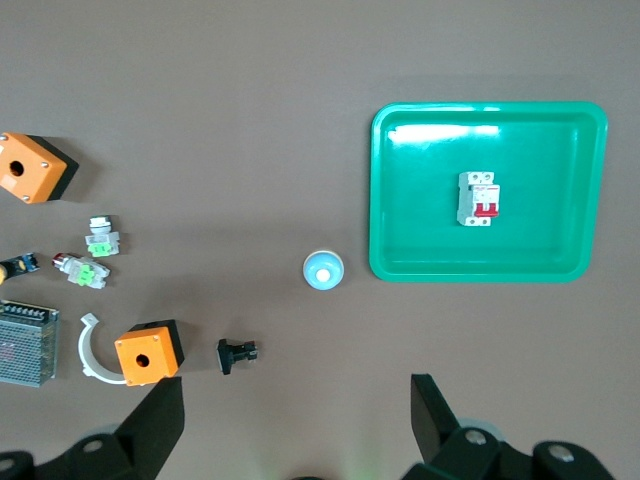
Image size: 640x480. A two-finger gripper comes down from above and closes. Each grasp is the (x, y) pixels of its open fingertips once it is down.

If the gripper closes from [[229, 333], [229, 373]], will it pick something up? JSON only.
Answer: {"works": true}

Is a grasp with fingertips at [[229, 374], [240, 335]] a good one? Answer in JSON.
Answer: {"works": true}

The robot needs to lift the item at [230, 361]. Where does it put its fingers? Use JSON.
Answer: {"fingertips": [[223, 336], [233, 370]]}

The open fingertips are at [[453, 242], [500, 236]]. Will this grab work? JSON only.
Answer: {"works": false, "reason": "misses"}

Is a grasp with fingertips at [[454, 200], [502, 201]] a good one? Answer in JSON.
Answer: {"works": true}

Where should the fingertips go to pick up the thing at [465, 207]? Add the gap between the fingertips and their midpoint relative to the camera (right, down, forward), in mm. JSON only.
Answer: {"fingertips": [[451, 200], [506, 200]], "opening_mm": 78, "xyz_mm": [224, -59, 554]}

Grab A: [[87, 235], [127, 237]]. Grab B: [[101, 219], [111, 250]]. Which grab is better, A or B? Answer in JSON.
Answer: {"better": "A", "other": "too_narrow"}

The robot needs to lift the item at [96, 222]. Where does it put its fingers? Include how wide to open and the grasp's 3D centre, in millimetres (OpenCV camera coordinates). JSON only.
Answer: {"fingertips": [[97, 209], [115, 260]], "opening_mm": 87, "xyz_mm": [-349, -10, 621]}

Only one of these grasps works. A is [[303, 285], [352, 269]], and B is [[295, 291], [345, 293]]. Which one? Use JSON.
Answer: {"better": "A", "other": "slips"}

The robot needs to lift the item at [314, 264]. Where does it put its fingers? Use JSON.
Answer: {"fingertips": [[298, 265], [348, 271]]}

